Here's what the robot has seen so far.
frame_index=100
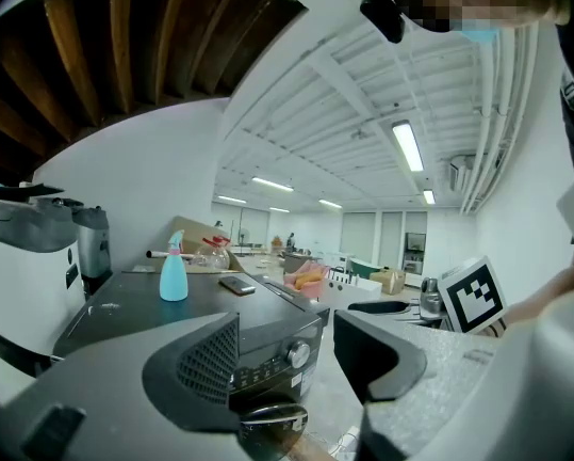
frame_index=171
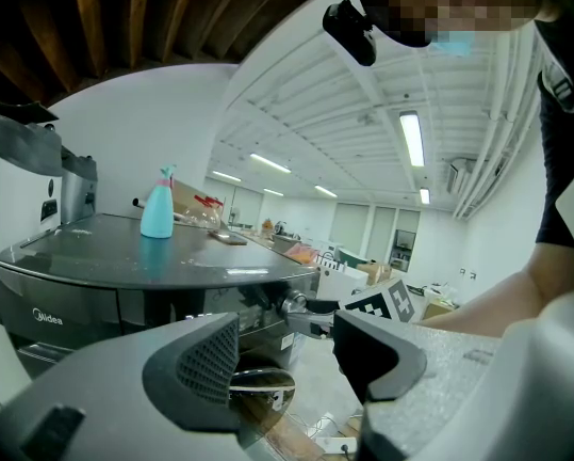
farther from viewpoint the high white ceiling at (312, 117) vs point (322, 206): point (322, 206)
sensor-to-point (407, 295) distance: 0.2 m
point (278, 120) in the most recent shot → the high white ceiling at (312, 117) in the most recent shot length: 0.7 m
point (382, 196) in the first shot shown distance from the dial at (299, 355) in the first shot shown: 5.4 m
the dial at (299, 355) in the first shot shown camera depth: 0.3 m
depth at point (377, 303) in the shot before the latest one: 0.2 m
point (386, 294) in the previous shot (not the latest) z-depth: 3.7 m
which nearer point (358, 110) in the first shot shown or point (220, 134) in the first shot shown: point (358, 110) in the first shot shown
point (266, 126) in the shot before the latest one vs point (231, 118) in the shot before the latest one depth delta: 0.5 m
